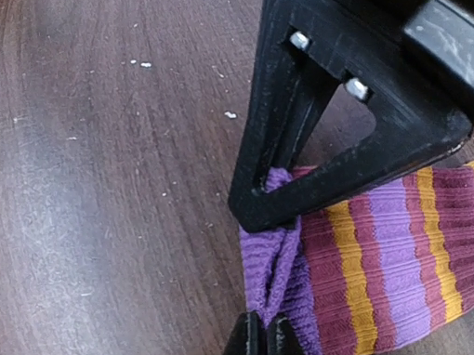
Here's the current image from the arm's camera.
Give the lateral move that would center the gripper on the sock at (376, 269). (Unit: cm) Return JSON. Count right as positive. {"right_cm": 4.8}
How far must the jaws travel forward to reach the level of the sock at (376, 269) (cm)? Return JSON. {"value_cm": 2.8}
